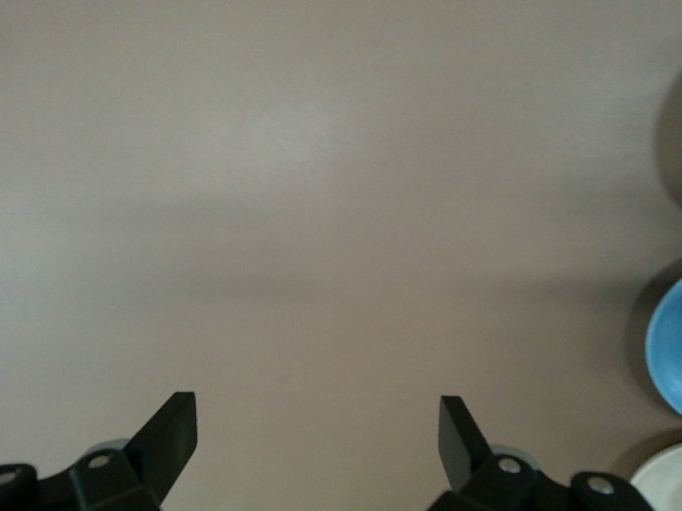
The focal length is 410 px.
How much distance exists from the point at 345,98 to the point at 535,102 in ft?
0.625

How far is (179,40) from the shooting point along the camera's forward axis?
0.473 meters

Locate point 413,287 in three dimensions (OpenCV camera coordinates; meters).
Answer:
(0.079, 0.032, 0.471)

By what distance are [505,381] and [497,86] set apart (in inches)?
12.54

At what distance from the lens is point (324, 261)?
0.490 metres

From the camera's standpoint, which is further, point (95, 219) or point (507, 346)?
point (95, 219)

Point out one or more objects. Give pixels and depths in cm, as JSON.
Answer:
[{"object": "mint plate", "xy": [663, 481], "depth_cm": 44.2}, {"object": "blue plate", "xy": [665, 347], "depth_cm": 40.4}]

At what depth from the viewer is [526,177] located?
16.37 inches

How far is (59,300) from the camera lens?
1.994ft

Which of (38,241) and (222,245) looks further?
(38,241)

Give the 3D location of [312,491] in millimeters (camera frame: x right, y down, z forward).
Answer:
(-44, 323, 573)

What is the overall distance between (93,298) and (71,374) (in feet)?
0.470

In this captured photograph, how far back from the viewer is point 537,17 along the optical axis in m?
0.383

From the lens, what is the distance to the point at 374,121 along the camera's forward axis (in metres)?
0.440

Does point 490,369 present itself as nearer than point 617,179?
No

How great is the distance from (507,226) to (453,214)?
5.7 cm

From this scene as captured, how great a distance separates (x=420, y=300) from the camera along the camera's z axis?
18.59 inches

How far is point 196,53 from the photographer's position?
0.471 meters
